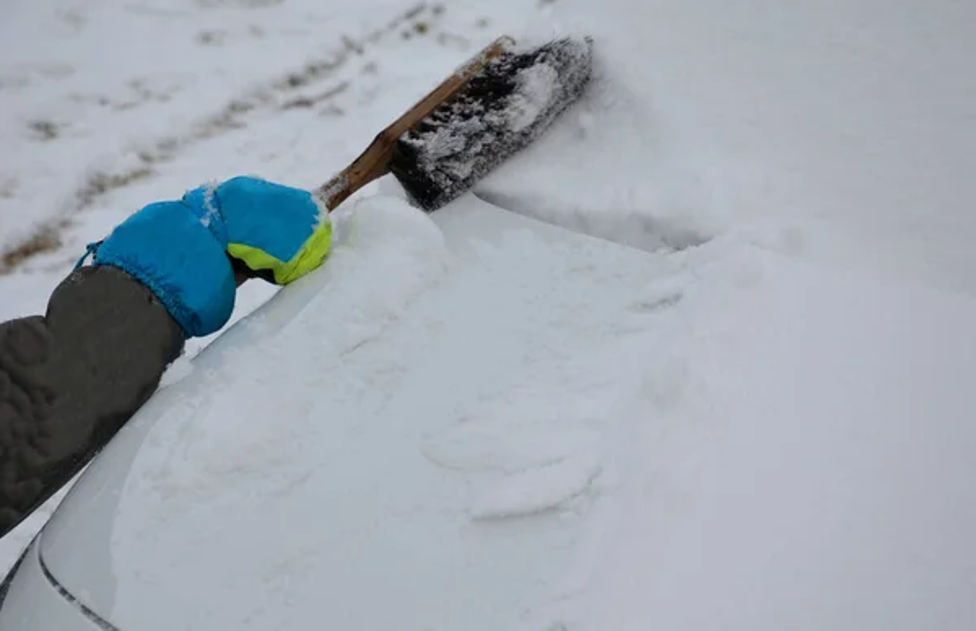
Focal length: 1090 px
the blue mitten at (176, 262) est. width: 10 centimetres
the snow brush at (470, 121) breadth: 8 centimetres
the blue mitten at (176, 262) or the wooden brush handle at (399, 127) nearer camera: The blue mitten
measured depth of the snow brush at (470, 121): 92 centimetres
